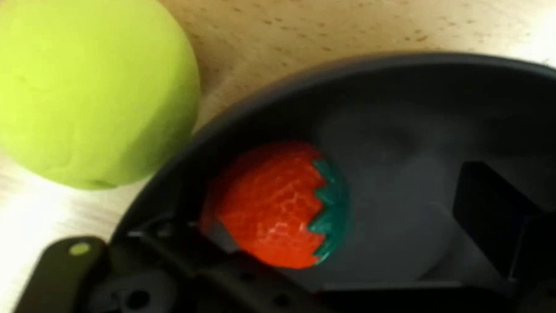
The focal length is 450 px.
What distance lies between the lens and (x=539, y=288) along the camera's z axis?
84 millimetres

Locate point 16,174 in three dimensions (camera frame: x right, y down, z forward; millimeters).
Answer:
(-104, 7, 178)

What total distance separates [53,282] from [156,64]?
56mm

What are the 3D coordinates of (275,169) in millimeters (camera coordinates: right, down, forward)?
(-1, 4, 128)

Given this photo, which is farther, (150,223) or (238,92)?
(238,92)

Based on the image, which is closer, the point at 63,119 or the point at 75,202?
the point at 63,119

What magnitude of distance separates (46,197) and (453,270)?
16.9 cm

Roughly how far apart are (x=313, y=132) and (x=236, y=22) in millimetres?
45

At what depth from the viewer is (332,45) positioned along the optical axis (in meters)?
0.15

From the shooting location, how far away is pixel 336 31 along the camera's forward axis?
153 mm

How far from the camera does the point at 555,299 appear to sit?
82 millimetres

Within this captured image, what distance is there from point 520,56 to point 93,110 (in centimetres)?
13.8

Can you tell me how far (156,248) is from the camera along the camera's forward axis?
4.12 inches

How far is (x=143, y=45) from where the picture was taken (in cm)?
11.2

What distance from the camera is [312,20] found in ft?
0.50

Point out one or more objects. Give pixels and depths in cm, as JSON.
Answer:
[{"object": "yellow ball", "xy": [83, 81], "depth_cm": 10.8}]

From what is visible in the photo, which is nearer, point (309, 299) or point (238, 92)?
point (309, 299)

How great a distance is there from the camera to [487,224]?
13.8 centimetres
